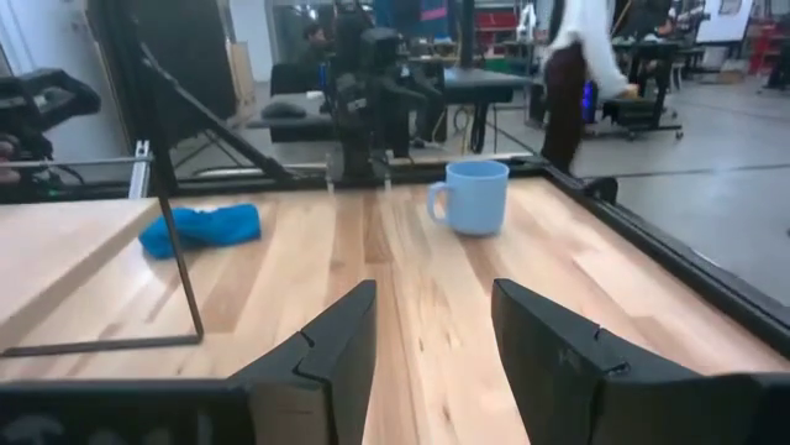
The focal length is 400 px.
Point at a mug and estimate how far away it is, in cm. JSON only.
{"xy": [473, 186], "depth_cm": 52.8}
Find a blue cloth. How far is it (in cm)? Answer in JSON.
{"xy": [220, 228], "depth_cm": 56.7}
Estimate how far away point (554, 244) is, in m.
0.546
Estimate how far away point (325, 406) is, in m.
0.057
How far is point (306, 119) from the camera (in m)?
1.067
